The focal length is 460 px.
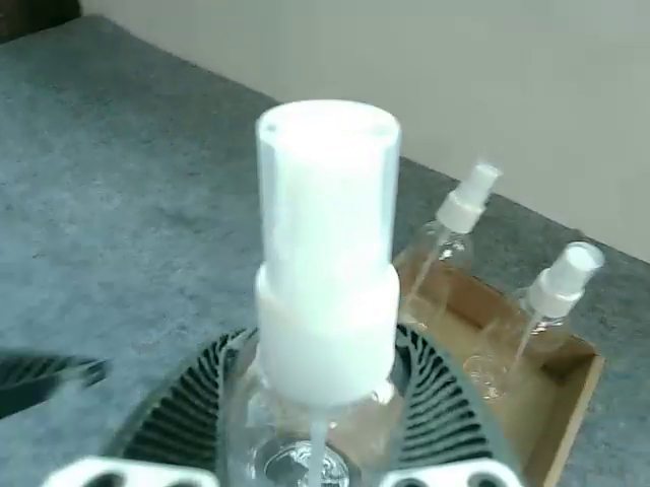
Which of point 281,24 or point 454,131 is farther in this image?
point 281,24

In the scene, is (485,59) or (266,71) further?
(266,71)

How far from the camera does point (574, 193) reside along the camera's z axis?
41.5 centimetres

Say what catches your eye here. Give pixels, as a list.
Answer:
- clear bottle [306,451]

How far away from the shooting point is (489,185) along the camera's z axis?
10.08 inches

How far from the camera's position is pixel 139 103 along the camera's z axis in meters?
0.509

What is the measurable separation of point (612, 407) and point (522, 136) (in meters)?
0.230

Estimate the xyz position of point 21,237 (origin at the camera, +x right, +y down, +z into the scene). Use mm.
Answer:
(-257, -5, 375)

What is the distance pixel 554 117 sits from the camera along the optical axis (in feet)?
1.268

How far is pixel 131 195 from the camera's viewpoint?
41.7cm

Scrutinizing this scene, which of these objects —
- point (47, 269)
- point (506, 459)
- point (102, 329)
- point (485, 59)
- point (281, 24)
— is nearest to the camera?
point (506, 459)

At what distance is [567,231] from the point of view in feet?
1.415

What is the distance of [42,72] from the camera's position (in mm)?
535

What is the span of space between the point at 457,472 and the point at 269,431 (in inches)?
1.57

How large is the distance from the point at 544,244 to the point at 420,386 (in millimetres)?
368

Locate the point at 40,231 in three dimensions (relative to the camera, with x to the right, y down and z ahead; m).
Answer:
(-0.246, -0.010, 0.382)

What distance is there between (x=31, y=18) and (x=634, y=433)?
80.0cm

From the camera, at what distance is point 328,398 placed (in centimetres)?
9.1
